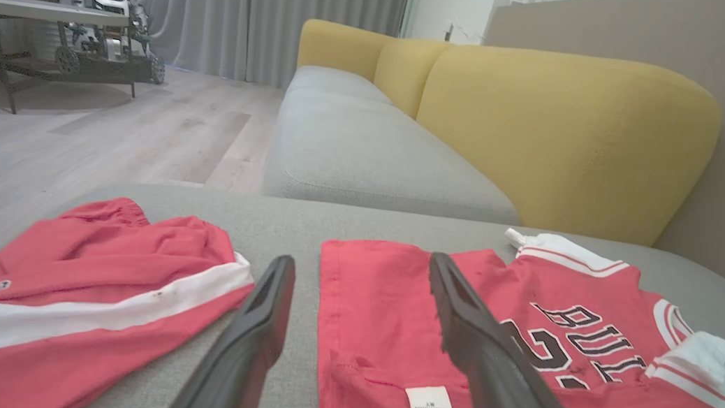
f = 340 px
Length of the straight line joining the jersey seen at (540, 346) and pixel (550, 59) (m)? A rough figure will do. 0.86
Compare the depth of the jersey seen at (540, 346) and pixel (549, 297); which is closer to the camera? jersey seen at (540, 346)
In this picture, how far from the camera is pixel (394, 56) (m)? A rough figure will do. 2.30
